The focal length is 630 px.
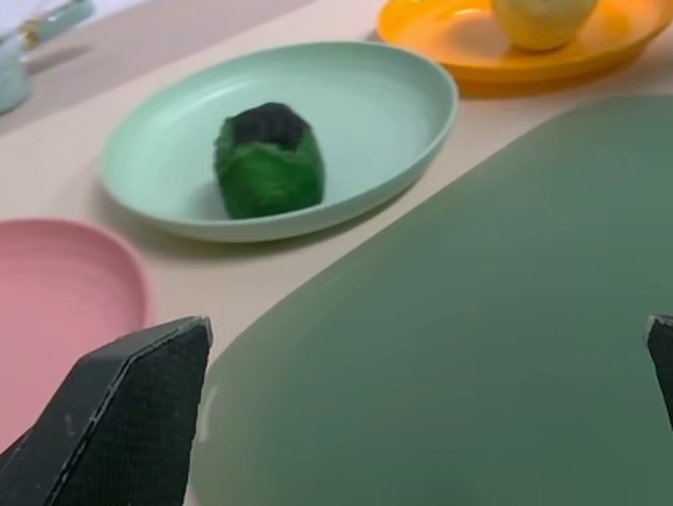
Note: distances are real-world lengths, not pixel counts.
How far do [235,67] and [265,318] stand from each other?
0.22 metres

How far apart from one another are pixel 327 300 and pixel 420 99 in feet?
0.52

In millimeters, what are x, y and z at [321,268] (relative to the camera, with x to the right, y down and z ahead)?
(-6, 7, 273)

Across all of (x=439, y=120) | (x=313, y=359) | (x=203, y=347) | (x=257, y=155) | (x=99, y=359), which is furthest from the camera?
(x=439, y=120)

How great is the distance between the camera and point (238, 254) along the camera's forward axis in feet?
0.96

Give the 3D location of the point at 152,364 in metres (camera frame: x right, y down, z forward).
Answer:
(-0.023, 0.014, 0.079)

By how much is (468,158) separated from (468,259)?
81 mm

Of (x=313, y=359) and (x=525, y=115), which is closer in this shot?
(x=313, y=359)

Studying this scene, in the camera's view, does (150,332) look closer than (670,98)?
Yes

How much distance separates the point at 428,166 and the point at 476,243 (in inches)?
2.72

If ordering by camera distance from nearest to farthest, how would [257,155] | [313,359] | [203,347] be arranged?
[203,347] → [313,359] → [257,155]

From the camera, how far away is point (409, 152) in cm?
32.8

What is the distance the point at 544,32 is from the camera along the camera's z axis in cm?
37.7

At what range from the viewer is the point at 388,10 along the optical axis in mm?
455

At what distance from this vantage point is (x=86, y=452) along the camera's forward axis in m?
0.06

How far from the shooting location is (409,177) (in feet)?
0.98

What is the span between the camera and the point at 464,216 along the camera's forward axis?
28.1cm

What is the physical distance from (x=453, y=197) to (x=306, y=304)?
91 millimetres

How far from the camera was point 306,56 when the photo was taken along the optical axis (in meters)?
0.41

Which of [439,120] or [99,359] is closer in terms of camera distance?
[99,359]

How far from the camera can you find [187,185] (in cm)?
33.8

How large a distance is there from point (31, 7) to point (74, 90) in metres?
0.17

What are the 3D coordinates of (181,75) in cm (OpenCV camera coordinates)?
(-11.5, -13.2, 48.3)
